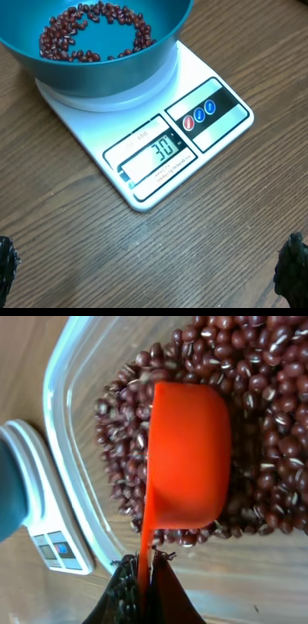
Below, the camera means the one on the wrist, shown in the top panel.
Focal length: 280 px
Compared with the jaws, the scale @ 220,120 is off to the right.
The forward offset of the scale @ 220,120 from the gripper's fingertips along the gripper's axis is 7.2 inches.
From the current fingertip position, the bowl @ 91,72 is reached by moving 1.6 inches to the left, 1.5 inches up and 4.9 inches forward.
